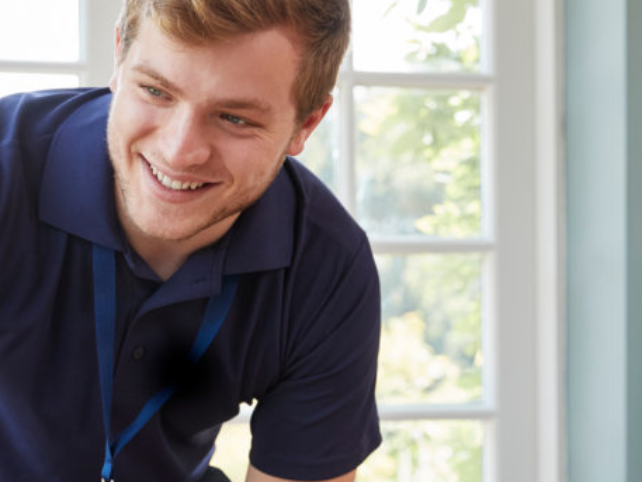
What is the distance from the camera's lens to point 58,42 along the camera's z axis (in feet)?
7.72

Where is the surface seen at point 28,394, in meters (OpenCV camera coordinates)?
(-0.32, 0.17, 1.53)

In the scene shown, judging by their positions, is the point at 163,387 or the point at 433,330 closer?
the point at 163,387

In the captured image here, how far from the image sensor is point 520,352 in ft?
8.60

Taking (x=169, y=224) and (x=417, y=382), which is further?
(x=417, y=382)

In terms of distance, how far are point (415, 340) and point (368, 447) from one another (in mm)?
947

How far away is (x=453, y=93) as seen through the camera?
261 centimetres

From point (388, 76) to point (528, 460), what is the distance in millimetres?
742

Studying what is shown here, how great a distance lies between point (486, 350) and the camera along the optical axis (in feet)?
8.60

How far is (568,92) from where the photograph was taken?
8.49 ft

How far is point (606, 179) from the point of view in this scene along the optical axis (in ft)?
8.15

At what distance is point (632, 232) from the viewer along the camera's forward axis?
8.00ft

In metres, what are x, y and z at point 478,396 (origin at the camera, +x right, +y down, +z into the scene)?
(0.28, 0.29, 2.64)

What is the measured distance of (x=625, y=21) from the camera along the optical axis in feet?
7.99

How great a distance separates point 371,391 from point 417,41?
3.54 ft

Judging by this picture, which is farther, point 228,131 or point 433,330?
point 433,330

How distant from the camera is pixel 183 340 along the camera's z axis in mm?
1555

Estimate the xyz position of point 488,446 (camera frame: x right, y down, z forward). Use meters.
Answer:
(0.29, 0.37, 2.63)

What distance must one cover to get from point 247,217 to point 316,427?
248 millimetres

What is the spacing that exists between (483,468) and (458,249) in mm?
410

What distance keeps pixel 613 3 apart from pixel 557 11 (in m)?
0.14
